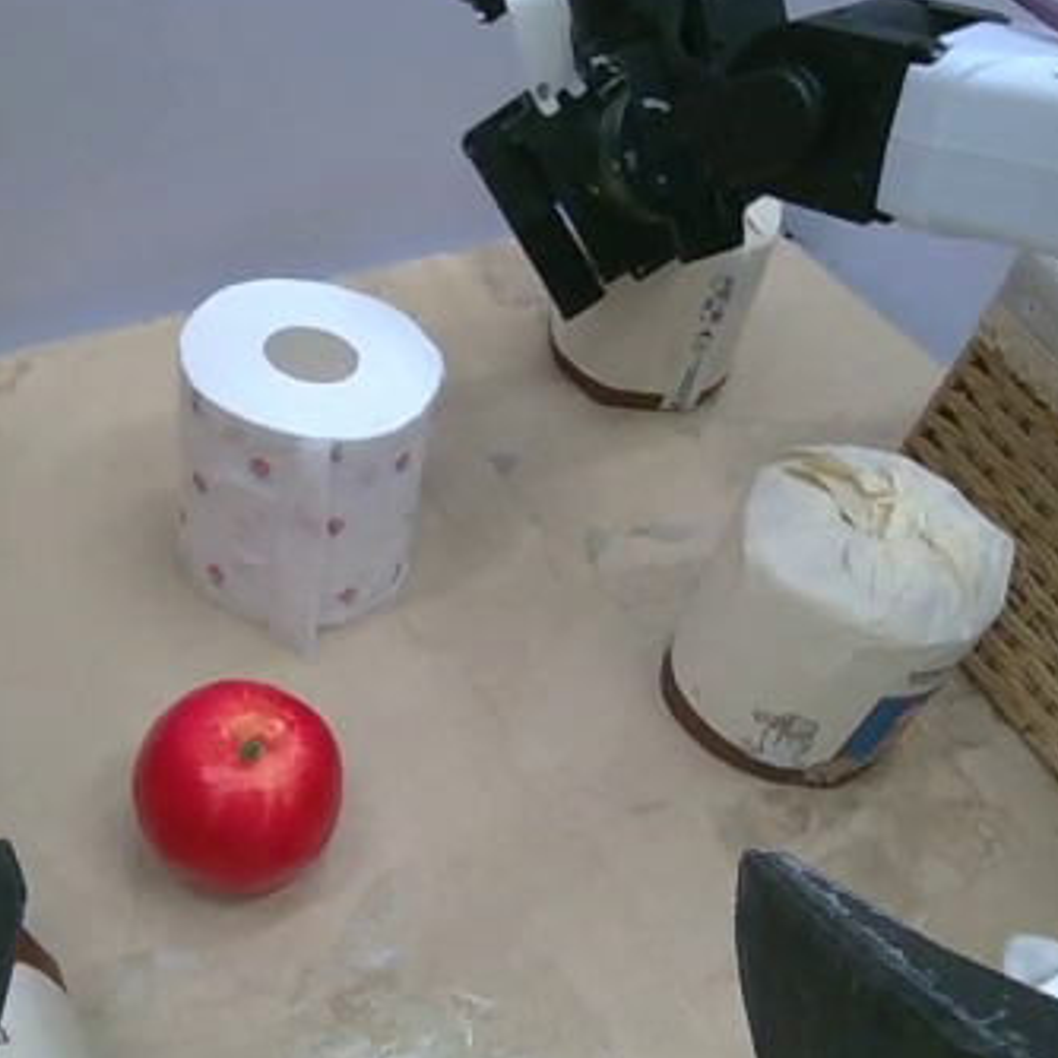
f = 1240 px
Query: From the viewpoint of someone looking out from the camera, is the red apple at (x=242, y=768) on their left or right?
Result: left
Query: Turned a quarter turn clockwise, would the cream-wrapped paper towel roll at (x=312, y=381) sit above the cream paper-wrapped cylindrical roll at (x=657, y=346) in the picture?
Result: yes
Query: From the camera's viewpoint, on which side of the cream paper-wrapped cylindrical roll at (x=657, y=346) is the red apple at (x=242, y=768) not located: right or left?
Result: right
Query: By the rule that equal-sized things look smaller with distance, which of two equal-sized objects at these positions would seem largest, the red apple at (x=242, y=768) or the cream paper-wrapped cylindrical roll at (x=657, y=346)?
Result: the red apple
